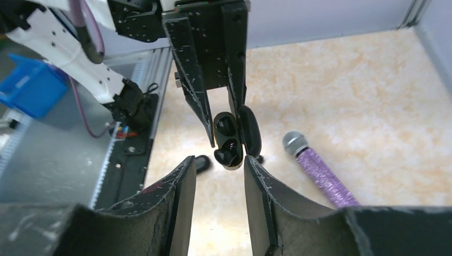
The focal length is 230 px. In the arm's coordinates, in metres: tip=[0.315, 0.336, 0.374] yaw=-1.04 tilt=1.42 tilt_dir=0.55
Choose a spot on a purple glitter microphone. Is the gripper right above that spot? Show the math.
Purple glitter microphone: at (317, 170)
Spot straight below the gripper: (252, 233)
Gap right in the image ≈ 0.136 m
Gap up in the image ≈ 0.102 m
Image right, in the arm's axes = (cos(yaw), sin(yaw)) = (cos(-1.04), sin(-1.04)) = (0.506, -0.862)
Image up, in the arm's axes = (-sin(yaw), cos(yaw)) = (0.862, 0.506)
Move = gap right × image right + gap up × image up = 0.136 × (0.506, -0.862) + 0.102 × (0.862, 0.506) = (0.157, -0.066) m
New position = tip + move = (0.315, 0.336) + (0.157, -0.066) = (0.472, 0.270) m
Length of the move = √(0.157² + (-0.066)²) = 0.170 m
Lined up (within 0.02 m)? 0.170 ≥ 0.02, so no
